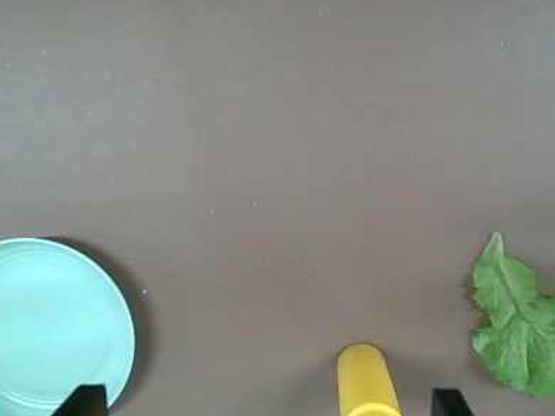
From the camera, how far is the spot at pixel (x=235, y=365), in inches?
22.1 in or so.
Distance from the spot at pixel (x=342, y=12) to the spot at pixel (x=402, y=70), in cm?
About 7.8 cm.
